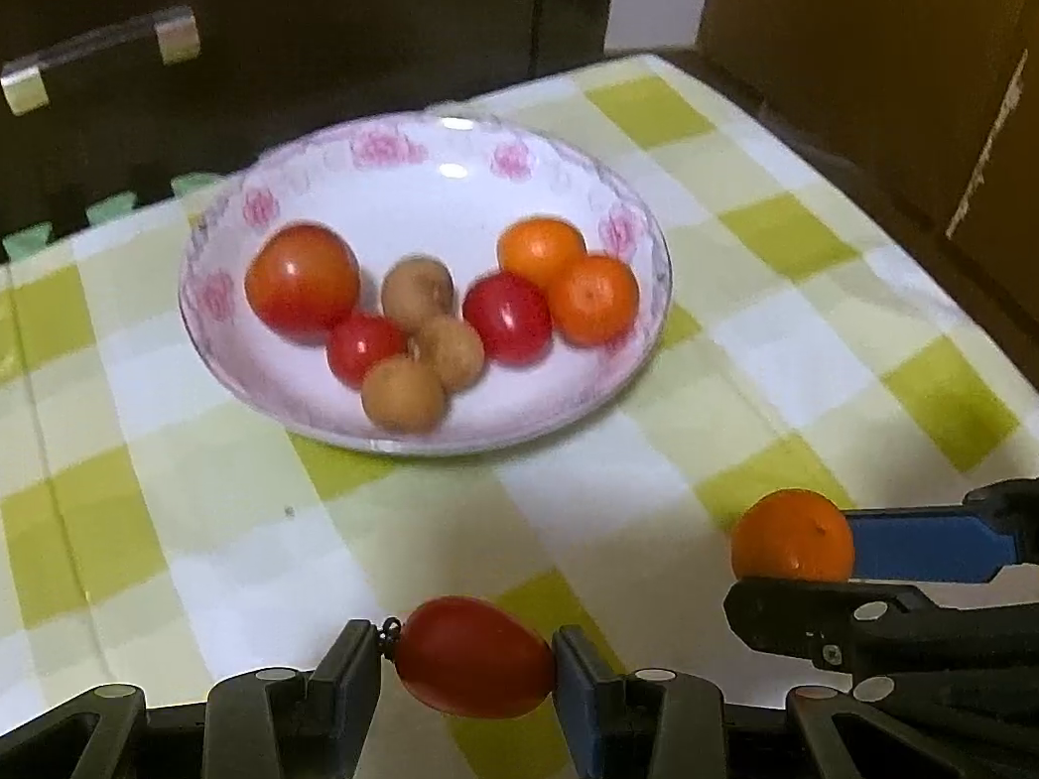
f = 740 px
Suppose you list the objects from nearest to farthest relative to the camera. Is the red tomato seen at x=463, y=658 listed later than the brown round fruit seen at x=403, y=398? no
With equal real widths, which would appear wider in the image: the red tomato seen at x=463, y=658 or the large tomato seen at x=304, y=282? the red tomato
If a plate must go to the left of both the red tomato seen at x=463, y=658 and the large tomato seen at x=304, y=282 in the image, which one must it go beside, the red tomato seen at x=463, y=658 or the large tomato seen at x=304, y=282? the large tomato
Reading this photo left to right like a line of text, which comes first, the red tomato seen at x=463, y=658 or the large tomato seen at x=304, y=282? the large tomato
